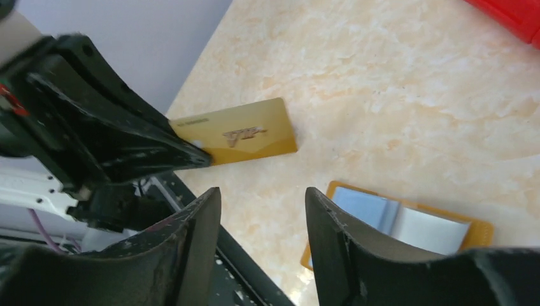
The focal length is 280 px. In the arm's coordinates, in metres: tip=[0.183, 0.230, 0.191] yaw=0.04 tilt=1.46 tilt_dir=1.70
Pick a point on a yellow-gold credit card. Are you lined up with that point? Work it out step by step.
Yellow-gold credit card: at (242, 133)
Spot straight below the gripper: (379, 252)
Gap right in the picture ≈ -0.028 m
Gap up in the picture ≈ 0.059 m
Picture right, in the arm's axes = (cos(yaw), sin(yaw)) = (cos(0.04), sin(0.04)) = (0.999, 0.040)
Picture up, in the arm's axes = (-sin(yaw), cos(yaw)) = (-0.040, 0.999)
Move = gap right × picture right + gap up × picture up = -0.028 × (0.999, 0.040) + 0.059 × (-0.040, 0.999) = (-0.030, 0.058) m
New position = tip + move = (0.183, 0.230) + (-0.030, 0.058) = (0.153, 0.288) m
Length of the move = √((-0.030)² + 0.058²) = 0.065 m
Lined up (within 0.02 m)? 0.065 ≥ 0.02, so no
